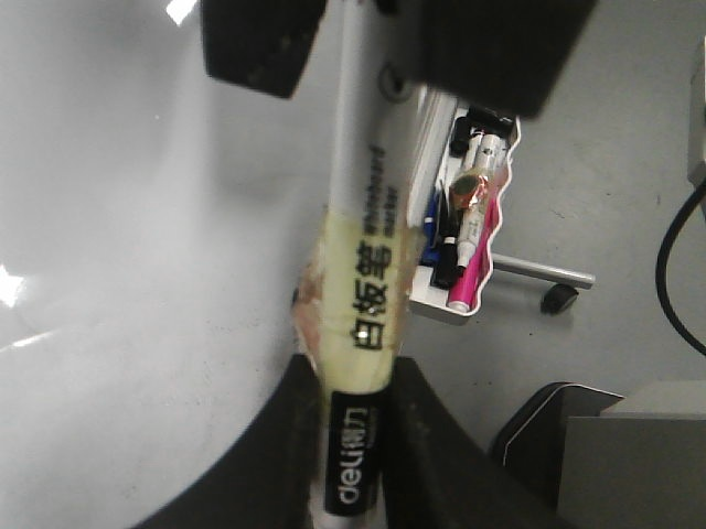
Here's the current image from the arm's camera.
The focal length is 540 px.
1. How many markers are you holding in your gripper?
You are holding one marker in your gripper.
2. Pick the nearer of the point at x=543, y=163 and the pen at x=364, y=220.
The pen at x=364, y=220
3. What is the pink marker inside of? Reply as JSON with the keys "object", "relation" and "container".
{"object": "pink marker", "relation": "in", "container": "white tray"}
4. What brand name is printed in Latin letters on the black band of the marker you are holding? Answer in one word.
deli
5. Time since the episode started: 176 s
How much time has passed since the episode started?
176 seconds have passed since the episode started.
